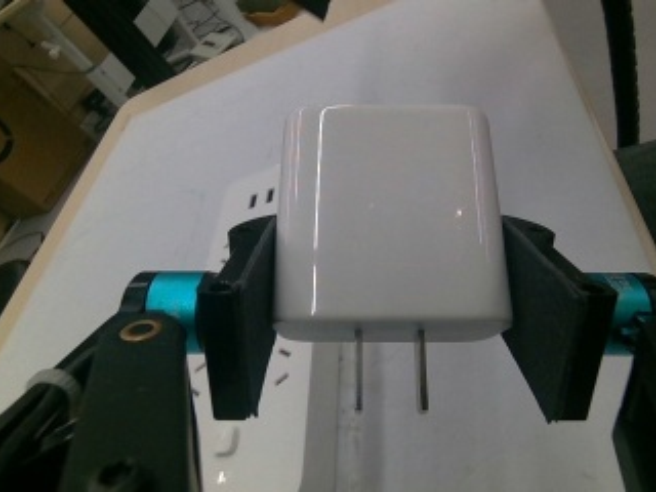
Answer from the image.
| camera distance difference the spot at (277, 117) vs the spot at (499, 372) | 8.9 inches |
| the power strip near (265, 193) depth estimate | 12.2 inches |
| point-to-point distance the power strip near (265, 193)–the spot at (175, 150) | 9.0 inches |
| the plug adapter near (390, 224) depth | 3.2 inches |
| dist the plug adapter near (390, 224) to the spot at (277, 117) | 14.5 inches |
